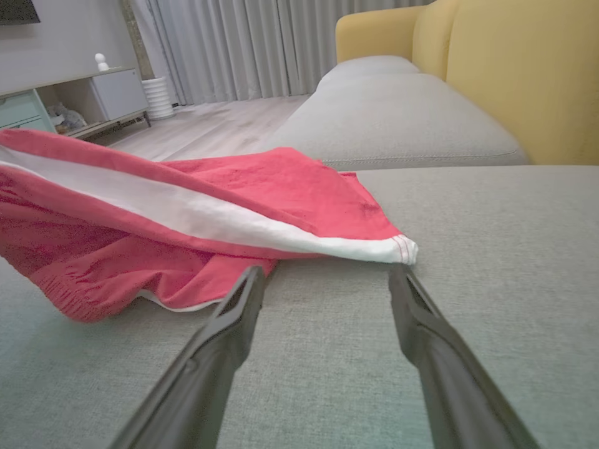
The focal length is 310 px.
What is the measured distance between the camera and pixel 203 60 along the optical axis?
363.7 centimetres

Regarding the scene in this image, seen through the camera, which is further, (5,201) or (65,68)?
(65,68)

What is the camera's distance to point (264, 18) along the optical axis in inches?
130.81

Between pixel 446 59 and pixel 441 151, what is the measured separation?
1.144 m

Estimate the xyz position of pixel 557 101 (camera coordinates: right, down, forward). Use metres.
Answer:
(0.444, -0.214, 0.505)

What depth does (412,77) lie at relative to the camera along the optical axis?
1236 mm

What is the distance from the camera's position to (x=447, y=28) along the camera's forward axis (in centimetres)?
137.4

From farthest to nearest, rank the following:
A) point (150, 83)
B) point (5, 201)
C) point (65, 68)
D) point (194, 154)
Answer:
point (150, 83)
point (65, 68)
point (194, 154)
point (5, 201)

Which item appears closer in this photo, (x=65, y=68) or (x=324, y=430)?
(x=324, y=430)

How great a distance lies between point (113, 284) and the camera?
0.682 ft

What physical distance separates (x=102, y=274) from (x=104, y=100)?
2.817 m

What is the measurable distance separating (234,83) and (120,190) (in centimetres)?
386.1

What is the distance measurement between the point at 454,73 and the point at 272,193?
50.28 inches

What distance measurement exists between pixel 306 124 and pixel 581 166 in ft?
1.780

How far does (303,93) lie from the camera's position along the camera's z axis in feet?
11.757

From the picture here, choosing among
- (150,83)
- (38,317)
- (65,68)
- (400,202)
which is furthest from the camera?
(150,83)

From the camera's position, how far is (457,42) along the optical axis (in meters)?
1.222

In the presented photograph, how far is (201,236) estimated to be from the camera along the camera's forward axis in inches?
8.71

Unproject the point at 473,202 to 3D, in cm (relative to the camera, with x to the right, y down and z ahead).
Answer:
(17.1, -2.1, 29.2)

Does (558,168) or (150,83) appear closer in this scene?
(558,168)

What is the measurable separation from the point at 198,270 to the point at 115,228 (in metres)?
0.060

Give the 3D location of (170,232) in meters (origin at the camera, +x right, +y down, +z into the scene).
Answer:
(-0.087, 0.006, 0.216)

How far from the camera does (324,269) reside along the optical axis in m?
0.231
